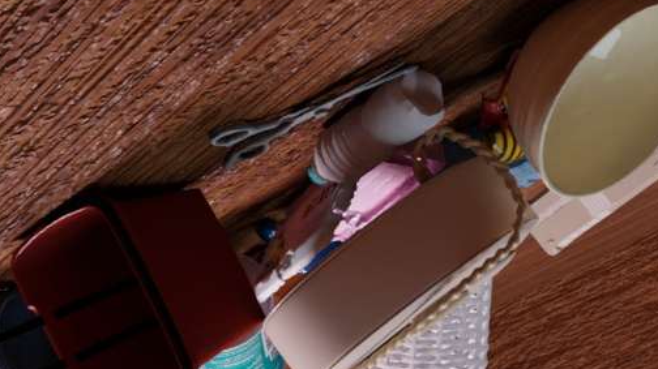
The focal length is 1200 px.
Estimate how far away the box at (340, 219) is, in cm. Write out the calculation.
Edge pixels: (251, 277), (407, 148)
Physical size ~ 16.6 cm
Size in the image = sqrt((407 - 251)**2 + (277 - 148)**2) = 202 px
Distance from the camera = focal length * physical size / size in the image = 1200 * 16.6 / 202 = 98.6 cm
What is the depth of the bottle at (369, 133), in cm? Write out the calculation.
Edge pixels: (311, 173), (440, 81)
Physical size ~ 11.1 cm
Size in the image = sqrt((440 - 311)**2 + (173 - 81)**2) = 158 px
Distance from the camera = focal length * physical size / size in the image = 1200 * 11.1 / 158 = 84.3 cm
